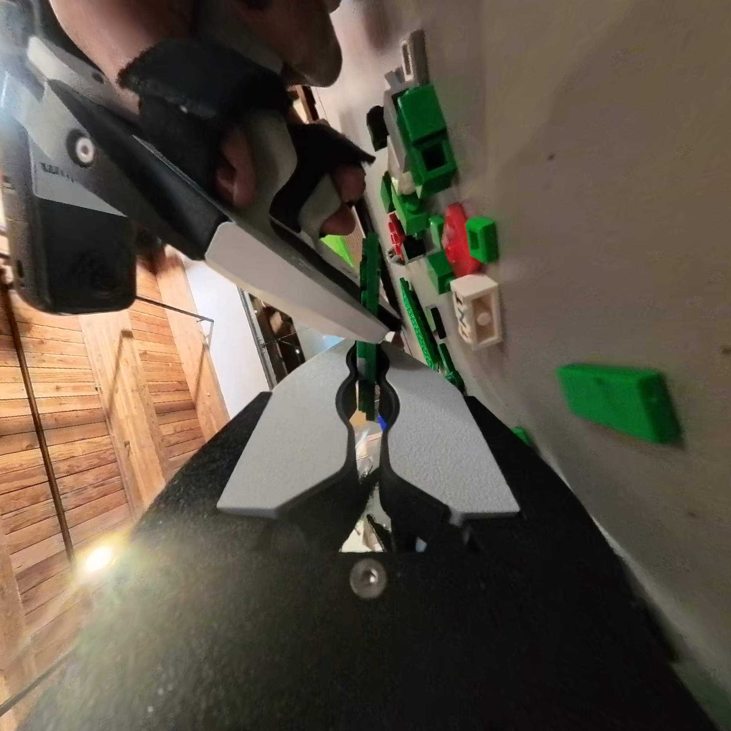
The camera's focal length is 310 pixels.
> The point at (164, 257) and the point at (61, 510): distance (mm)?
3309 mm.
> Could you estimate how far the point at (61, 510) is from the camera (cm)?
226.6 cm.
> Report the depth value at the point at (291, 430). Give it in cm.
8.2 cm.
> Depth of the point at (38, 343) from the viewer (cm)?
255.1 cm.
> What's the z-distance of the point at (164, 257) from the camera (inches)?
168.1 in.
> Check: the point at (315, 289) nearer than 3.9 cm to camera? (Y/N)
N.
